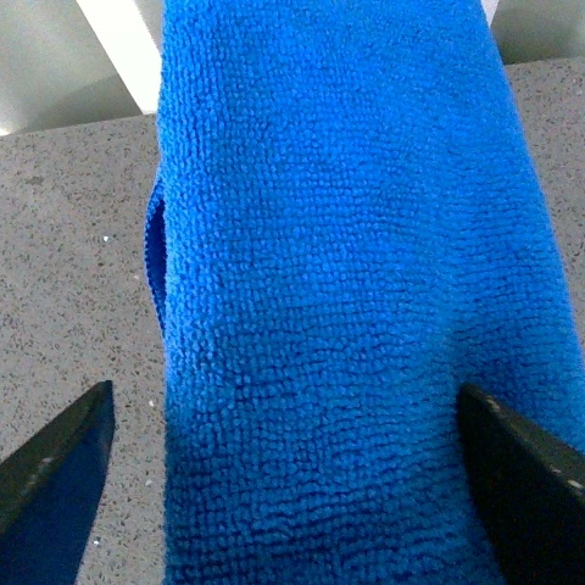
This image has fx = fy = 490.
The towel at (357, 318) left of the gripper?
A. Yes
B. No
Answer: B. No
